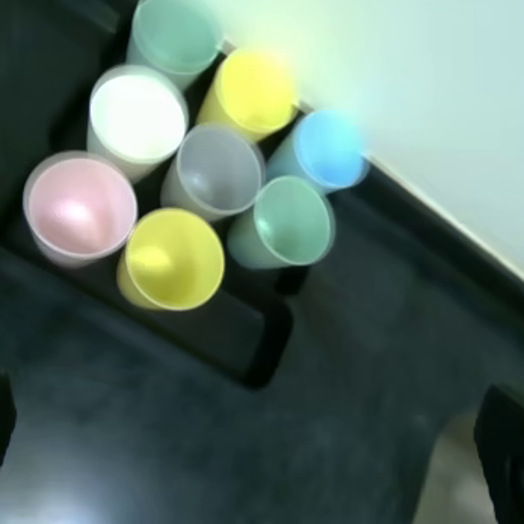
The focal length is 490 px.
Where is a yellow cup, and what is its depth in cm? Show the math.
Location: (171, 265)
Edge pixels: (171, 209), (171, 310)
Span in pixels = 310 - 209 = 101 px
Physical span ~ 8.1 cm
Distance from the camera = focal length * physical span / span in pixels = 490 * 8.1 / 101 = 39.3 cm
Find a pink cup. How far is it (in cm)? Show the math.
Location: (80, 206)
Edge pixels: (59, 152), (100, 257)
Span in pixels = sqrt((100 - 59)**2 + (257 - 152)**2) = 113 px
Physical span ~ 8.5 cm
Distance from the camera = focal length * physical span / span in pixels = 490 * 8.5 / 113 = 36.9 cm
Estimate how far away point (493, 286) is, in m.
0.647
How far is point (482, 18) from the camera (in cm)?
39.6
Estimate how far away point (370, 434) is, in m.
0.521
